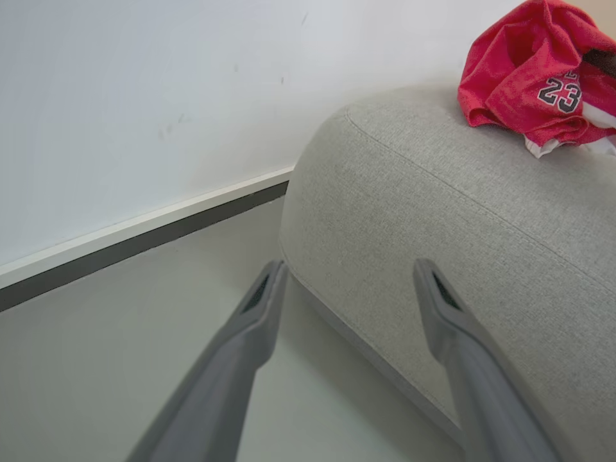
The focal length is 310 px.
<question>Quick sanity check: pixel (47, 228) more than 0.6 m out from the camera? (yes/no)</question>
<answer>no</answer>
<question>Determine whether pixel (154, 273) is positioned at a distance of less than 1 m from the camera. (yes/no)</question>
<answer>yes</answer>
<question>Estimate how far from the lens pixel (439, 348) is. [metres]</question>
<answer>roughly 0.078 m</answer>
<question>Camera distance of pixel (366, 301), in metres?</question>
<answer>roughly 0.349 m</answer>
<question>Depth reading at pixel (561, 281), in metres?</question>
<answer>roughly 0.221 m</answer>
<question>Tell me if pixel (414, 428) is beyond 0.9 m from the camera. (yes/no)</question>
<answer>no</answer>
